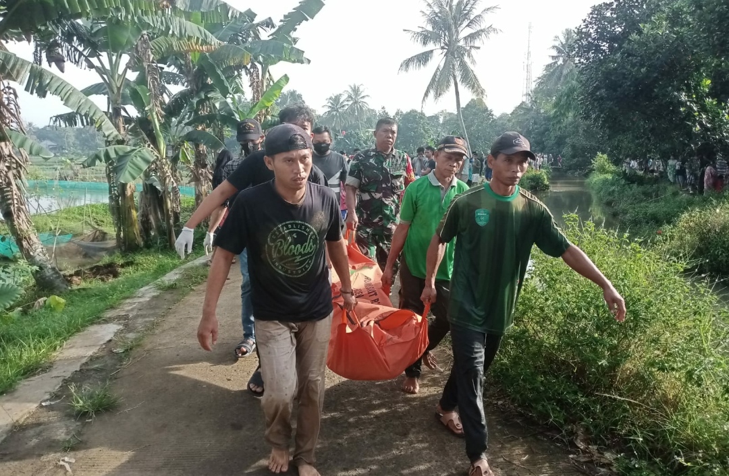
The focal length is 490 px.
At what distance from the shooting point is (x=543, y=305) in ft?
11.1

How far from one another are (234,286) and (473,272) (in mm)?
4273

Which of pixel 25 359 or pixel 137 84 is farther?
pixel 137 84

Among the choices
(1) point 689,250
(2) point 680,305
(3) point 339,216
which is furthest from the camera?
(1) point 689,250

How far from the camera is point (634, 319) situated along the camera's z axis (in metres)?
2.91

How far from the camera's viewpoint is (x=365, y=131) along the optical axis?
5634cm

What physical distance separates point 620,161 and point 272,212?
17043 mm

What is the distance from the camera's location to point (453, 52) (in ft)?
85.0

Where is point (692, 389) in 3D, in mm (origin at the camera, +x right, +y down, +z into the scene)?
(1824, 842, 2732)

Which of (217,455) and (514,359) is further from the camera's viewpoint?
(514,359)

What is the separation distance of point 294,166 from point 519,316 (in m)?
2.06

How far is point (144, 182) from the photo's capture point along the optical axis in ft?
32.3

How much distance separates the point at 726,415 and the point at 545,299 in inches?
45.9

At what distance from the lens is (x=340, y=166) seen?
5.12m

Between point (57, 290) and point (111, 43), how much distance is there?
401 centimetres

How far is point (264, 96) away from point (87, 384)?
7451 millimetres

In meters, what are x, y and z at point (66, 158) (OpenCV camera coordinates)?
(-6.98, -1.86, 11.53)

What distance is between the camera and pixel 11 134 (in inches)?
264

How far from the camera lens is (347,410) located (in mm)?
3205

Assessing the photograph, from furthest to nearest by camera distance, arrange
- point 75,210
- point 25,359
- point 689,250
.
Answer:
point 75,210 > point 689,250 > point 25,359

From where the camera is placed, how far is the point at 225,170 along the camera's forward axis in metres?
4.23

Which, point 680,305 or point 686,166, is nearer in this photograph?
point 680,305

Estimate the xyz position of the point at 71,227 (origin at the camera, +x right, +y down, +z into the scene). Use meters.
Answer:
(-8.63, -0.31, 14.52)
